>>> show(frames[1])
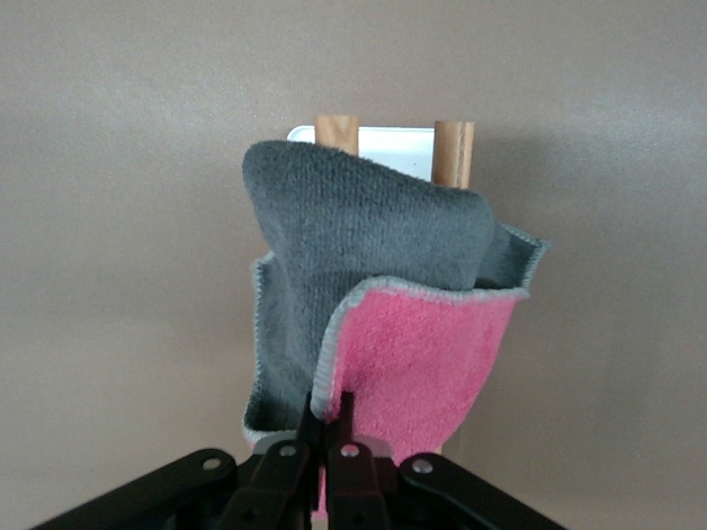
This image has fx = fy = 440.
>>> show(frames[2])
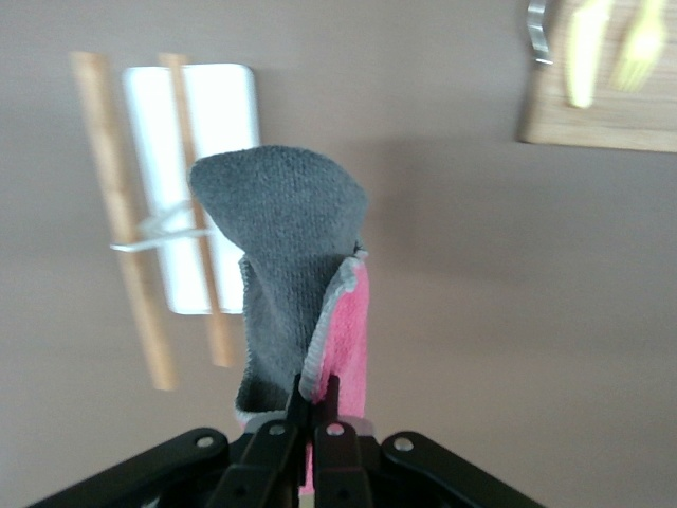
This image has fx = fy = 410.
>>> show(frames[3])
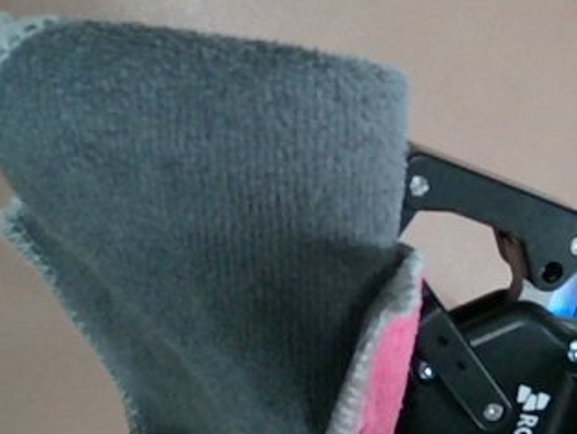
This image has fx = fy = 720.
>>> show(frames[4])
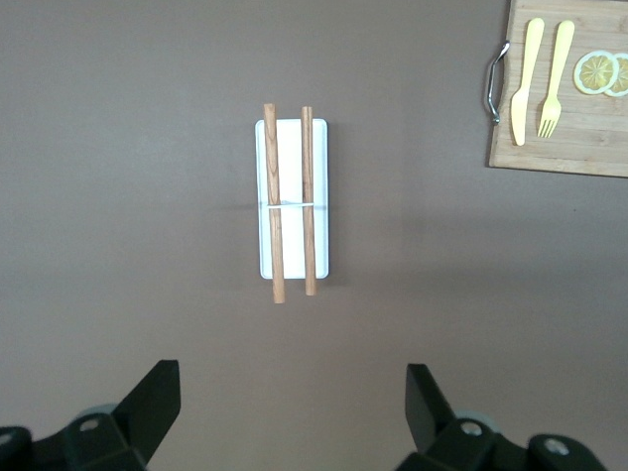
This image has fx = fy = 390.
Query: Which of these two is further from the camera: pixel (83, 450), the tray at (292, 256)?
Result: tray at (292, 256)
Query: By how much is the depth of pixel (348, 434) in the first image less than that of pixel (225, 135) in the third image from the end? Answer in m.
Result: 0.240
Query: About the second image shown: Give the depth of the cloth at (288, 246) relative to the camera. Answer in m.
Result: 0.151
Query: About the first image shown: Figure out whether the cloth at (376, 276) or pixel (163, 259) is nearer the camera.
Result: cloth at (376, 276)
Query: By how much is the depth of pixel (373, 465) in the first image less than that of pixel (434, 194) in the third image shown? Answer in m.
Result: 0.086
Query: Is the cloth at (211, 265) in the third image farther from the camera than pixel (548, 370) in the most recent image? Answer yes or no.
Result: No.
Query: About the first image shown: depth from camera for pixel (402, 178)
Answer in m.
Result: 0.143
